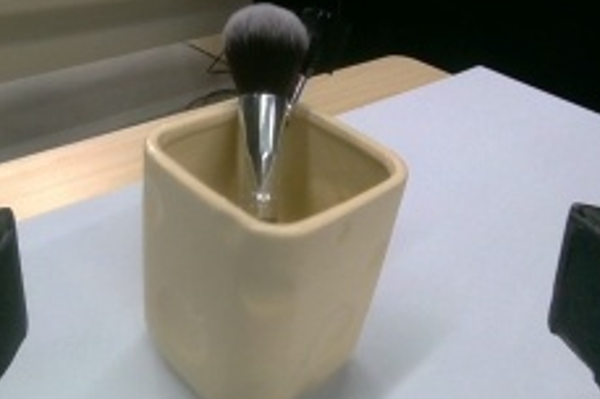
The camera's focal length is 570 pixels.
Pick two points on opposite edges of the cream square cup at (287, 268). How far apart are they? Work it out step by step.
Actual size ≈ 9.6 cm
Edges: (143, 227), (373, 293)
Size in pixels = sqrt((373 - 143)^2 + (293 - 227)^2) = 239 px
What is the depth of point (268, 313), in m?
0.192
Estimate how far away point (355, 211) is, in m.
0.189
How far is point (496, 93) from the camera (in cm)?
55.8
